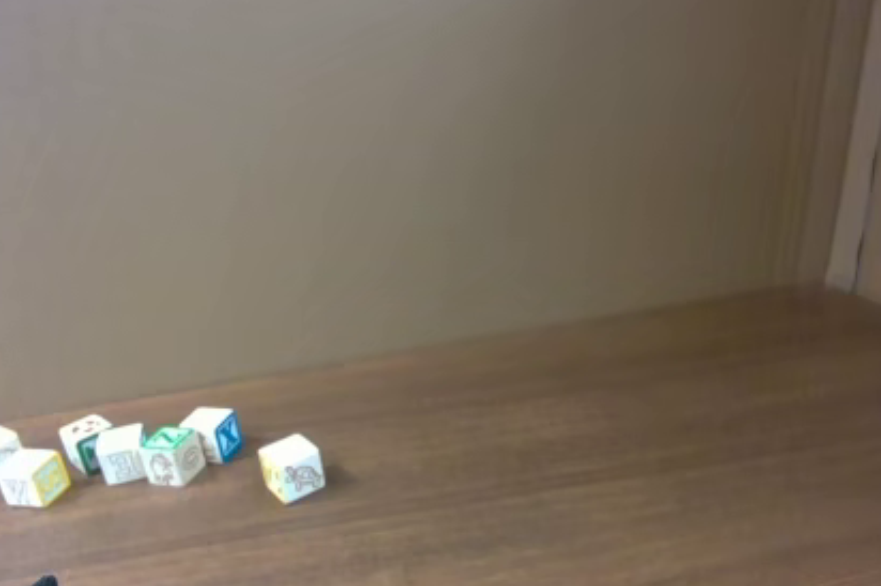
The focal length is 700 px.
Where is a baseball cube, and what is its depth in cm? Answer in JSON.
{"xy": [291, 460], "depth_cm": 43.9}
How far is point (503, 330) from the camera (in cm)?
65.7
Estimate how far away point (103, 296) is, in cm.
58.0
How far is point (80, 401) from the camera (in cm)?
61.5
